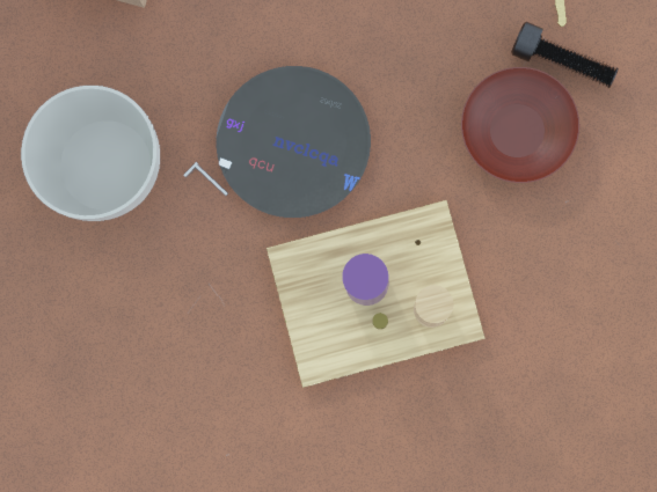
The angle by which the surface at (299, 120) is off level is 0°.
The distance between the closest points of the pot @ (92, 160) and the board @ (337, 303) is 109 mm.
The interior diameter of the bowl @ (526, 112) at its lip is 99 mm.
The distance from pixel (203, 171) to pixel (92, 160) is 98 mm.
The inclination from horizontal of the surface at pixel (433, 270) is 0°.
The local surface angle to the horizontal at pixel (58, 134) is 68°.
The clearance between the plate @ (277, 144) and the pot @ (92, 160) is 49 mm.
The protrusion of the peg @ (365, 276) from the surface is 63 mm.
